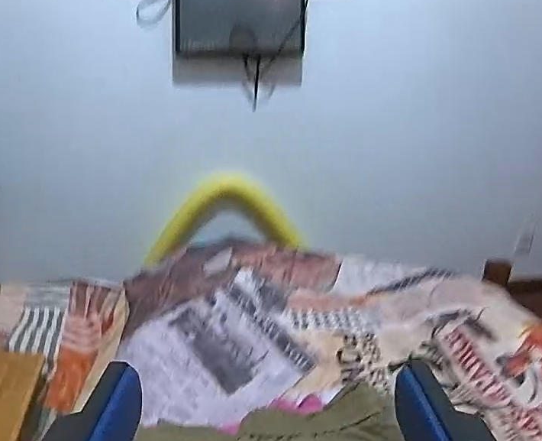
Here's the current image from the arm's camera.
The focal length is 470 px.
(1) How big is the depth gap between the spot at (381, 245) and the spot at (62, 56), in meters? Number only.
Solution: 0.39
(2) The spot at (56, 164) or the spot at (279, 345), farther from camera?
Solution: spot at (56, 164)
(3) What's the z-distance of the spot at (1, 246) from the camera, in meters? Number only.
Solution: 1.51
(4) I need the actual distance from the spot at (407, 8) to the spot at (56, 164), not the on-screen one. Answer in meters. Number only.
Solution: 1.30
